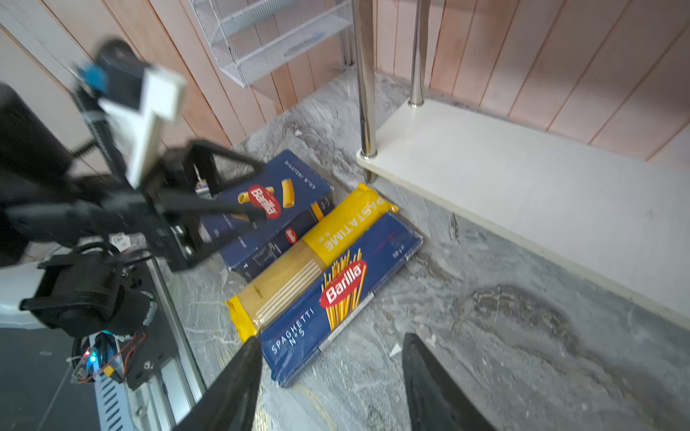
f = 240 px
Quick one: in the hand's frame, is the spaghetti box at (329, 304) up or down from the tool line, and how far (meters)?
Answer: It's 0.16 meters down.
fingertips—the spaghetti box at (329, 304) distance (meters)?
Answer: Looks like 0.24 meters.
